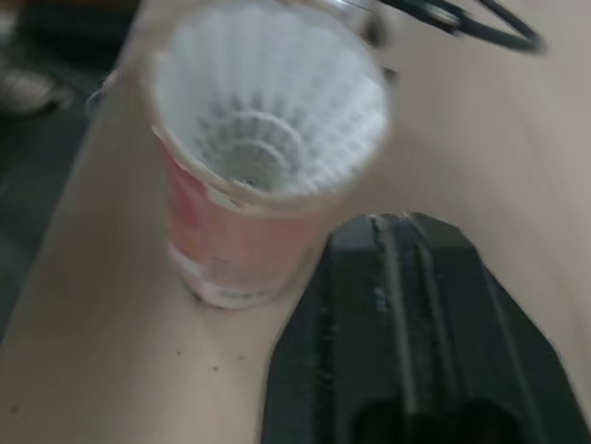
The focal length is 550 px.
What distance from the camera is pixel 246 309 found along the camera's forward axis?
26.1cm

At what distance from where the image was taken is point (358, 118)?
0.556 ft

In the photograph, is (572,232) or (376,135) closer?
(376,135)

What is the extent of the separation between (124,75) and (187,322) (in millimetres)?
176

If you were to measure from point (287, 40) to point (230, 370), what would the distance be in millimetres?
141

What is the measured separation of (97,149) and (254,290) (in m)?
0.131

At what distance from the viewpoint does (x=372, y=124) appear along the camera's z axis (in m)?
0.162

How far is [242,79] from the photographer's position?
0.603ft

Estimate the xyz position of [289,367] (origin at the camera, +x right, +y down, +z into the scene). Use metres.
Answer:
(0.000, 0.017, 0.066)

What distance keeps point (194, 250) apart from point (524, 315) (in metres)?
0.155

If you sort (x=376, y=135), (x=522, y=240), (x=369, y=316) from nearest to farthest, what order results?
(x=369, y=316), (x=376, y=135), (x=522, y=240)

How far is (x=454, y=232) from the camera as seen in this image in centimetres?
7.8

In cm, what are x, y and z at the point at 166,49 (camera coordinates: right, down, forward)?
(-3.6, -4.9, 15.7)

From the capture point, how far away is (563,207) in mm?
355

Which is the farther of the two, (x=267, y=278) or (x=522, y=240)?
(x=522, y=240)

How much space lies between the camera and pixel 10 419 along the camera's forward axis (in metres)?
0.218

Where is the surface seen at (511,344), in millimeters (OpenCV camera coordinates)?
(25, 14, 64)

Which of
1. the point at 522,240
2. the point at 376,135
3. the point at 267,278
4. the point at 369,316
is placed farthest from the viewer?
the point at 522,240

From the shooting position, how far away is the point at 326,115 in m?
0.183

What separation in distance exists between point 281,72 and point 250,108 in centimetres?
1.8

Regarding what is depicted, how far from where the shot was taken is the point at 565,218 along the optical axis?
13.72 inches

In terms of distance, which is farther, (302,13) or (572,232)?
(572,232)

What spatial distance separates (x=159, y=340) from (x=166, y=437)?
0.132ft
